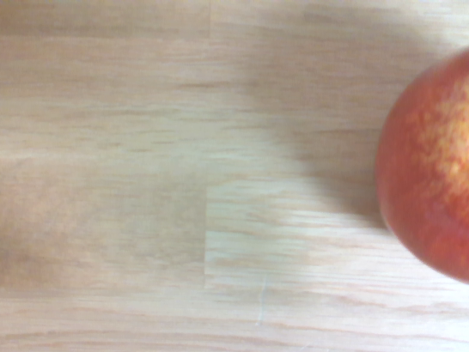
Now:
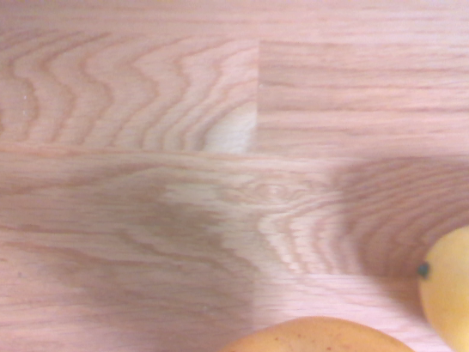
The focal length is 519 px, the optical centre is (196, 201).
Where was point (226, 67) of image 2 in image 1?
out of view
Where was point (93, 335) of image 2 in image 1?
out of view
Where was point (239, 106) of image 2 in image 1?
out of view
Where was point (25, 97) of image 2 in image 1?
out of view
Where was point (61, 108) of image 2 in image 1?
out of view
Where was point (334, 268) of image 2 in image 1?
out of view
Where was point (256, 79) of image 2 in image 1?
out of view
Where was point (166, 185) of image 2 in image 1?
out of view
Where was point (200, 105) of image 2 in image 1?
out of view
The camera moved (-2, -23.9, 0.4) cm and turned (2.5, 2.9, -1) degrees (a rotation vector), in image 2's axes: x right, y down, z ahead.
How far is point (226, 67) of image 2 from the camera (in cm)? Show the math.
In image 1: out of view, so can't triangulate
Depth ≈ 22.6 cm
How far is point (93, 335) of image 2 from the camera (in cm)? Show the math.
In image 1: out of view, so can't triangulate
Depth ≈ 23.9 cm
